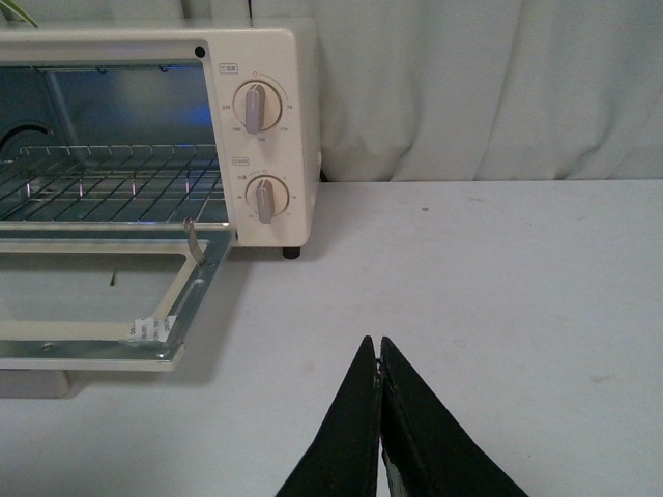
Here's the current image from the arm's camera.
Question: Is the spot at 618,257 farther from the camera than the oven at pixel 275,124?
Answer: Yes.

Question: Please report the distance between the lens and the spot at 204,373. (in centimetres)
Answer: The camera is 29.0 centimetres from the spot at 204,373.

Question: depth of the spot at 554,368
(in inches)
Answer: Maybe 11.5 inches.

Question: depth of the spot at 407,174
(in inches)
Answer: Roughly 22.2 inches.

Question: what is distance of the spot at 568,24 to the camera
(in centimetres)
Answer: 45.4 centimetres, roughly.

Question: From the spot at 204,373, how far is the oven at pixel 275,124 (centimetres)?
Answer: Close to 19.1 centimetres.

